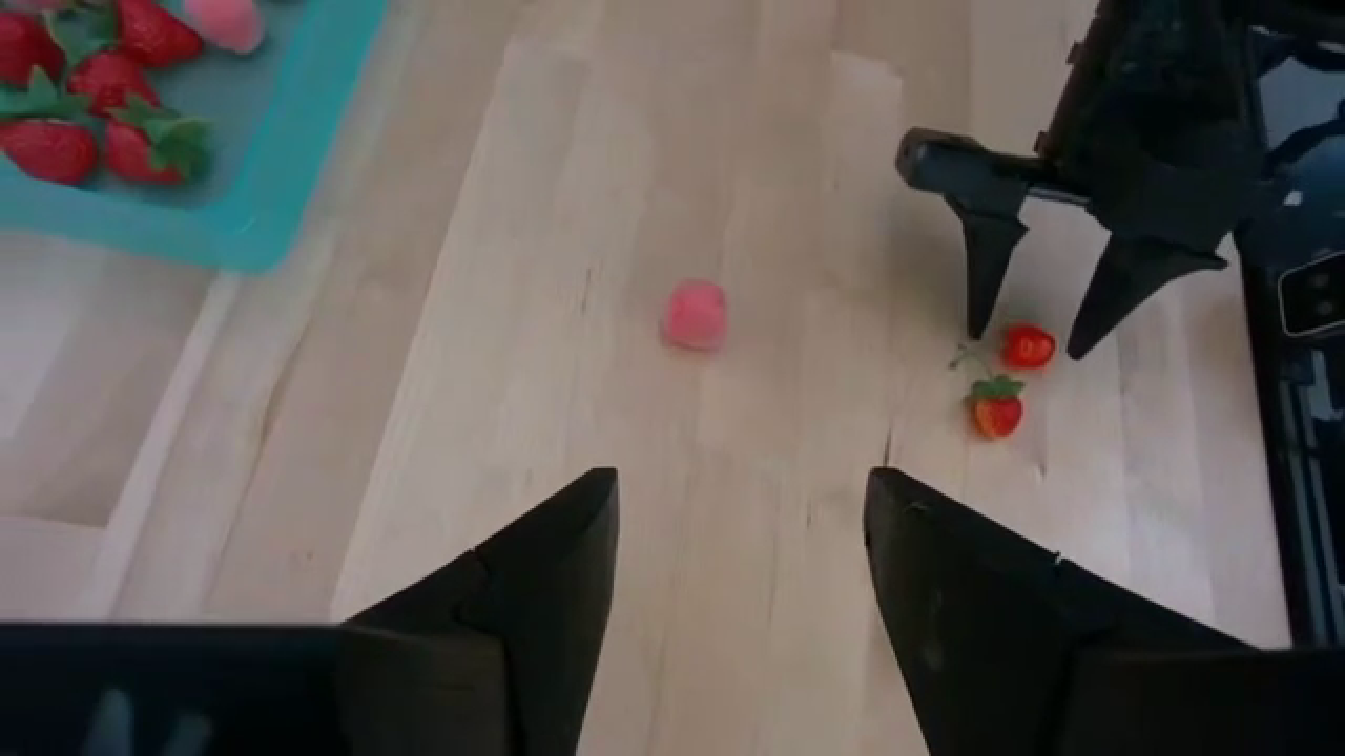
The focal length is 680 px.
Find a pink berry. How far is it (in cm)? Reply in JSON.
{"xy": [698, 305], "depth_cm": 32.4}
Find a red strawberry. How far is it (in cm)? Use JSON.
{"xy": [156, 38], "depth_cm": 32.2}
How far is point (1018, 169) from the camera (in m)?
0.311
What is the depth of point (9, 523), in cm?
26.6
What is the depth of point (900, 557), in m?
0.088
